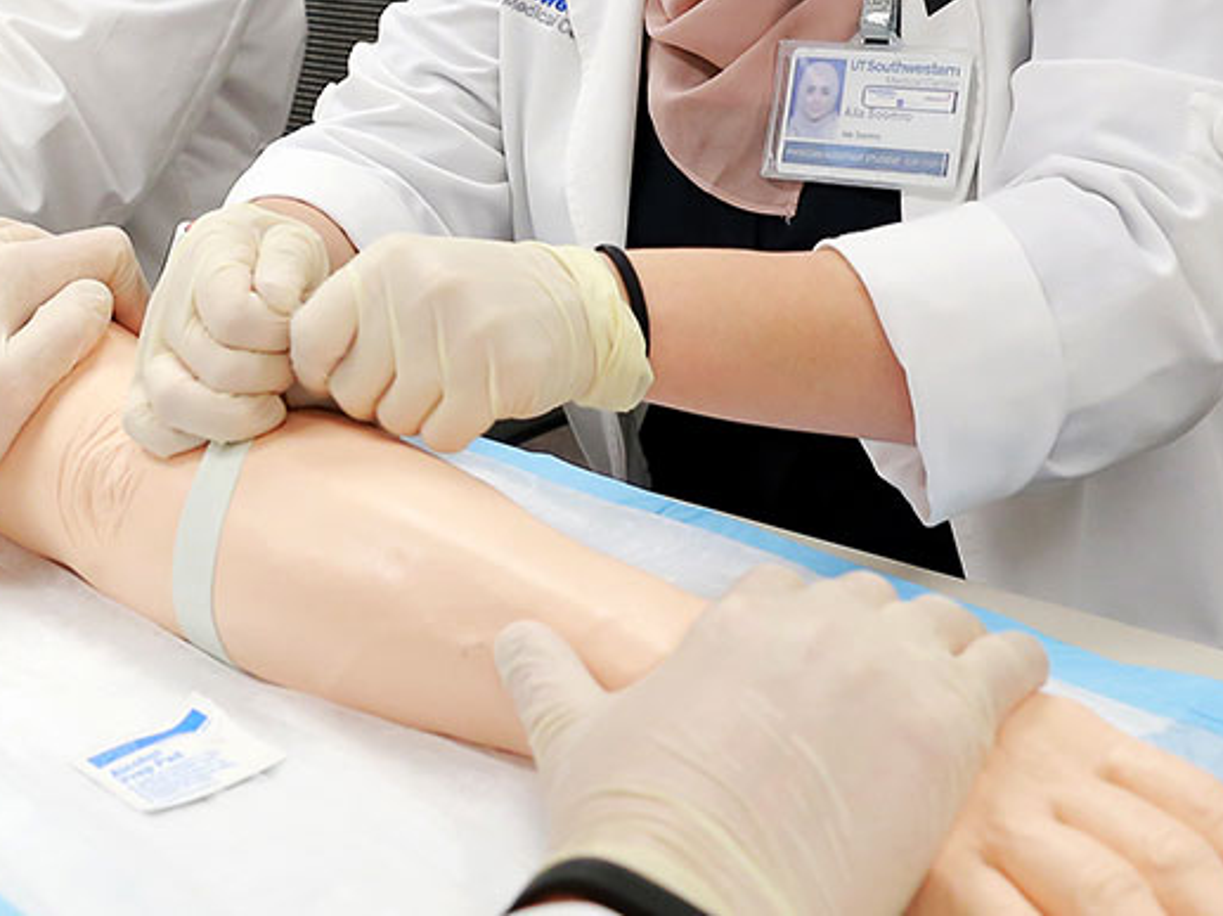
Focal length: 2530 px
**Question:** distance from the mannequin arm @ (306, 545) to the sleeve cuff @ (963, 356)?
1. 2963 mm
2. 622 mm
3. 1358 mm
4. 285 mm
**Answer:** 4

